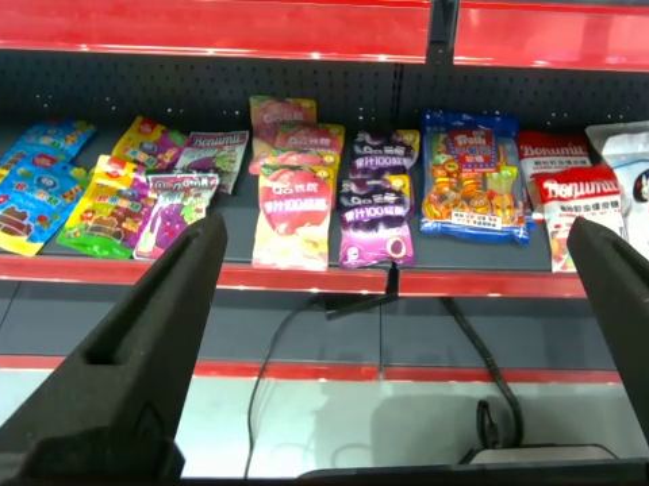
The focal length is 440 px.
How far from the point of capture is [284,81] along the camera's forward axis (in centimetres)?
73.3

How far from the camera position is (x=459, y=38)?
293 mm

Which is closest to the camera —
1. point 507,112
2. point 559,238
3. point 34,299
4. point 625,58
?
point 625,58

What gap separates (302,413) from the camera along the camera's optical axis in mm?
1020

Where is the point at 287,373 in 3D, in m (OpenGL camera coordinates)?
(-0.079, -0.290, -0.983)

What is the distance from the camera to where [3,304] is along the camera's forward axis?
1.129 meters

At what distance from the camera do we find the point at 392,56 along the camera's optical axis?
304 millimetres

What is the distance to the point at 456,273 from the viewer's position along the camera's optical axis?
2.045ft

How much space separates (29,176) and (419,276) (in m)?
0.626

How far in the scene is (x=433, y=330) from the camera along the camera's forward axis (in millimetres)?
997

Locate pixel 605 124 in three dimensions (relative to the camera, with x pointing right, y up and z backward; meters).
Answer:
(0.490, 0.207, -0.723)

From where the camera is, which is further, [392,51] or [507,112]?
[507,112]

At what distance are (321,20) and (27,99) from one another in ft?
2.362

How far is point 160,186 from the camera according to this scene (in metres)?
0.696

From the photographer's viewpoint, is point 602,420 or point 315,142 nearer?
point 315,142

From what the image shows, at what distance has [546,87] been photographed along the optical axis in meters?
0.679

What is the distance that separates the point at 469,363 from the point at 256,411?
50.0cm

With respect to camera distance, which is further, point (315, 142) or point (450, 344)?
point (450, 344)

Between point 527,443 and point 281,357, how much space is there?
23.74 inches

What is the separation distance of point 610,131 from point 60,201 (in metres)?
0.902

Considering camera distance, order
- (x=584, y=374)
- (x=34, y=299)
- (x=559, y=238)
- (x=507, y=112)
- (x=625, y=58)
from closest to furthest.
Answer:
(x=625, y=58) → (x=559, y=238) → (x=507, y=112) → (x=584, y=374) → (x=34, y=299)

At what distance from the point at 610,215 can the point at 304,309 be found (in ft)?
2.141

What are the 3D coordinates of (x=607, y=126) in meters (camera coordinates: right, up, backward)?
(0.493, 0.204, -0.721)
